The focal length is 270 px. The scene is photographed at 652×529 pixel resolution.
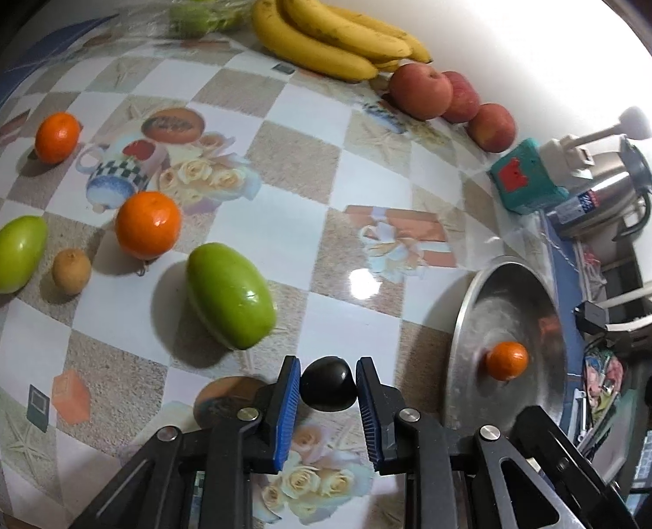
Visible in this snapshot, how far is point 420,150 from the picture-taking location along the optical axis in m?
0.24

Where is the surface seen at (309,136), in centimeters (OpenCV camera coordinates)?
(-1.3, -10.1, 19.4)

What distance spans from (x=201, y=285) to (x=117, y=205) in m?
0.09

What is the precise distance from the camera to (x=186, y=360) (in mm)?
117

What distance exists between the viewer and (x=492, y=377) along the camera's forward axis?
0.19m

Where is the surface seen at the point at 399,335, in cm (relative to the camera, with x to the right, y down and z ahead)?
(4.8, 4.6, 16.7)

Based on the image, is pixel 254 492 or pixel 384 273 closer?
pixel 254 492

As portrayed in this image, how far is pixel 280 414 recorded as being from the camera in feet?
0.23

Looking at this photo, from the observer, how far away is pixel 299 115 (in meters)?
0.20

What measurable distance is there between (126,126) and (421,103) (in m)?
0.28

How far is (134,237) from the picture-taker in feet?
0.34

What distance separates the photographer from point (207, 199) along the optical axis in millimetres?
149

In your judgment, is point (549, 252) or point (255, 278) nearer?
point (255, 278)

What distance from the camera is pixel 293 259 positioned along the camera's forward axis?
158 millimetres

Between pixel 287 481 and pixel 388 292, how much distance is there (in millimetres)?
134

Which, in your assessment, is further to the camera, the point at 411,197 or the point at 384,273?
the point at 411,197

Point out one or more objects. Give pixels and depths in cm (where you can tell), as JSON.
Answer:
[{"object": "plate", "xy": [464, 335]}, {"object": "dark cherry", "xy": [329, 389], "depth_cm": 10.5}, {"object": "small brown fruit", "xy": [71, 272]}]

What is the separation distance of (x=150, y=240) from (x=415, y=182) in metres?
0.21
